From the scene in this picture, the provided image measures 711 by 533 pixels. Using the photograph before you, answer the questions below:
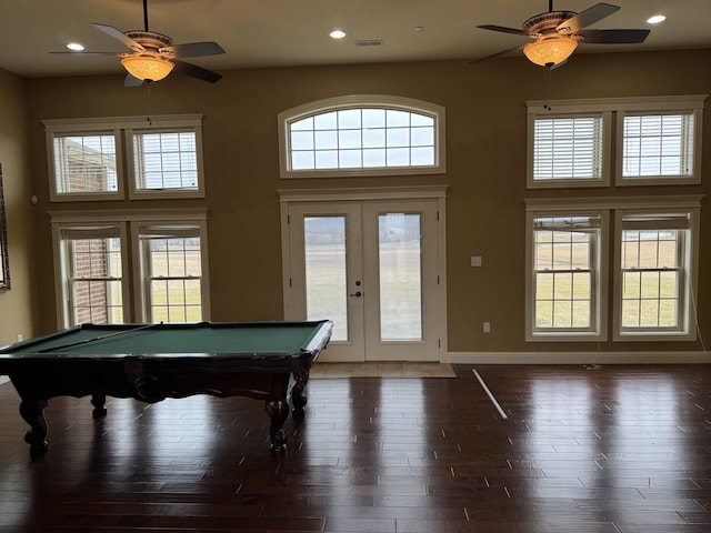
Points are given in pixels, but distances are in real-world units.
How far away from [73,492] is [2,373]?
3.28ft

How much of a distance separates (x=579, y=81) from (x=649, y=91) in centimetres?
81

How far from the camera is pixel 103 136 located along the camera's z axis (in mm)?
5742

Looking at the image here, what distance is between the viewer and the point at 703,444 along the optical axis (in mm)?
3330

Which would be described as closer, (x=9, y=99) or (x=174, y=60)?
(x=174, y=60)

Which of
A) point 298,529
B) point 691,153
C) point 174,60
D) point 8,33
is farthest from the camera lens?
point 691,153

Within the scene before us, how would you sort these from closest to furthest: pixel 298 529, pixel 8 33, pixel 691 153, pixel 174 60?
pixel 298 529, pixel 174 60, pixel 8 33, pixel 691 153

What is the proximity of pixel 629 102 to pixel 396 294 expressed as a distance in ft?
11.7

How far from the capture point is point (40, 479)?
3.01 m

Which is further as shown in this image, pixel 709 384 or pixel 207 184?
pixel 207 184

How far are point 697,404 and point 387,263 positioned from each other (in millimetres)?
3390

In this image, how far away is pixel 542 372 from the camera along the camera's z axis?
205 inches

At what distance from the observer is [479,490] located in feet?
9.15

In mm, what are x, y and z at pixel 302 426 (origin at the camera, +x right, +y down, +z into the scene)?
(-442, 1345, 3785)

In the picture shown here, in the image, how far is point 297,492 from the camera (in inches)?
110

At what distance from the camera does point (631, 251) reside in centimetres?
550

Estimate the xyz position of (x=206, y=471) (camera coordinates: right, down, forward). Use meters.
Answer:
(-1.02, 1.40, 3.08)

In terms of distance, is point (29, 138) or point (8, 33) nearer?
point (8, 33)

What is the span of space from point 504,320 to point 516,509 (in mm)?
3246

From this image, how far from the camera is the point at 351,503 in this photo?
2.67 m

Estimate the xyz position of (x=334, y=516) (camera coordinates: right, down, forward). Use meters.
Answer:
(-0.12, 1.42, 2.55)

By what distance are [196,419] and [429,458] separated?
6.82 ft

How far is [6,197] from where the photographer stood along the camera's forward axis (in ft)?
17.4
